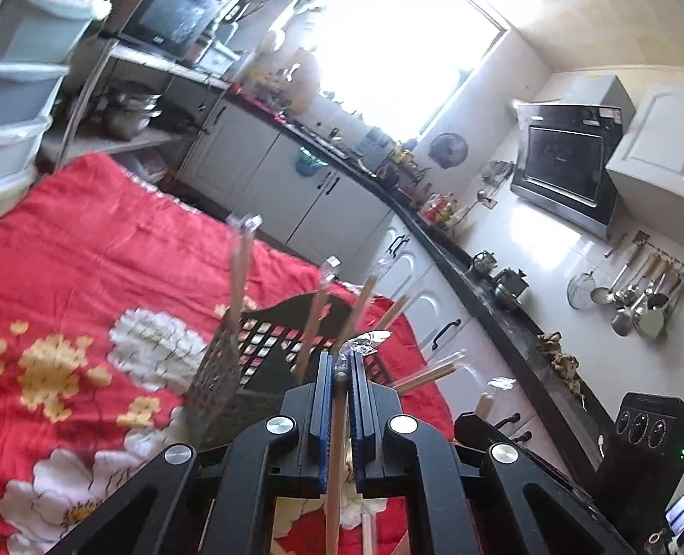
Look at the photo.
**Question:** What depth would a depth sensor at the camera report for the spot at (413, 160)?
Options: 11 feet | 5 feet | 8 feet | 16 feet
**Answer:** 8 feet

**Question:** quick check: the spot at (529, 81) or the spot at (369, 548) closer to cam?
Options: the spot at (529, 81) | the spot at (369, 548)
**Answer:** the spot at (369, 548)

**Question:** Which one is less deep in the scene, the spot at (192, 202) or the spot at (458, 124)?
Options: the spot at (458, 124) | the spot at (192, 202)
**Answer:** the spot at (192, 202)

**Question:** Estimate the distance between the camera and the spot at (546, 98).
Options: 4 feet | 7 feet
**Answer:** 7 feet

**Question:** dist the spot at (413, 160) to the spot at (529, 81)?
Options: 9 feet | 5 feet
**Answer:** 5 feet

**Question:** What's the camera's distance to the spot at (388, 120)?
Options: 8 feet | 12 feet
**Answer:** 8 feet

